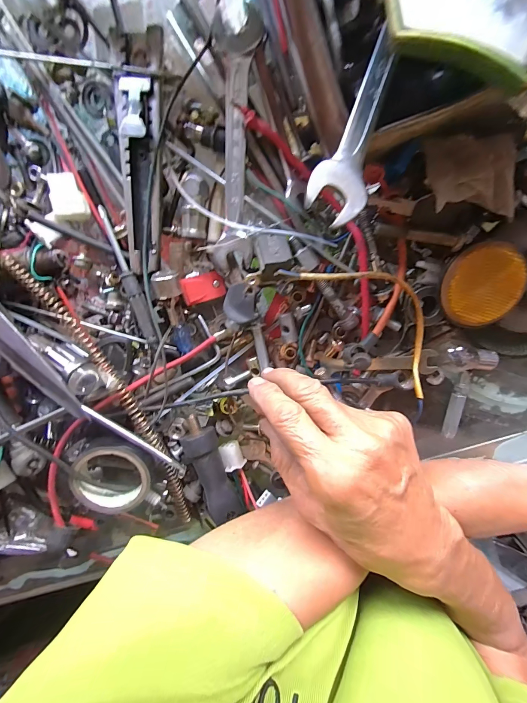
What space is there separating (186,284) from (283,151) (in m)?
0.107

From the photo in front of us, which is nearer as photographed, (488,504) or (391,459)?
(391,459)

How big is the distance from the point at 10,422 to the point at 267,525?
0.681ft

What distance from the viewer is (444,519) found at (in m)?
0.184

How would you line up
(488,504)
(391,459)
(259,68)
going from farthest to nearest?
(488,504) → (259,68) → (391,459)

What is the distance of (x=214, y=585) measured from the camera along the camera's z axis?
18.2cm

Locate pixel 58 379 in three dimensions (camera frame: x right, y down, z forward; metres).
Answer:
(-0.136, 0.018, 0.204)

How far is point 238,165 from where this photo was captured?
197 millimetres

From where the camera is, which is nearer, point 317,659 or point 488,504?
point 317,659

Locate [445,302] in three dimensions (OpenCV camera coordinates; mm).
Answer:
(122, -33, 207)

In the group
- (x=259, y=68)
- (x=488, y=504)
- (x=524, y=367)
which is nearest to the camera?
(x=259, y=68)

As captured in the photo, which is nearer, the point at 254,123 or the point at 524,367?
the point at 254,123

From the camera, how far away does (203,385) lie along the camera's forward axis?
0.244m

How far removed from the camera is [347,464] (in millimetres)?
155

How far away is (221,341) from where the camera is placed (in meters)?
0.236

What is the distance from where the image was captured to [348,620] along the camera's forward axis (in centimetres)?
19.3

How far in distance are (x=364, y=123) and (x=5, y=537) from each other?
417 mm

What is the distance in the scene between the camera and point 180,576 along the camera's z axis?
0.634 ft

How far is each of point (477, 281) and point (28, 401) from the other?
34.9 cm

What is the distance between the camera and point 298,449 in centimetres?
16.5

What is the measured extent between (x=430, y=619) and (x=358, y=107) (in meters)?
0.324

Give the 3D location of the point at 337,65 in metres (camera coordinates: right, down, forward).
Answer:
(0.035, -0.137, 0.147)

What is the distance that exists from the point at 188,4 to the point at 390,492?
0.307 m
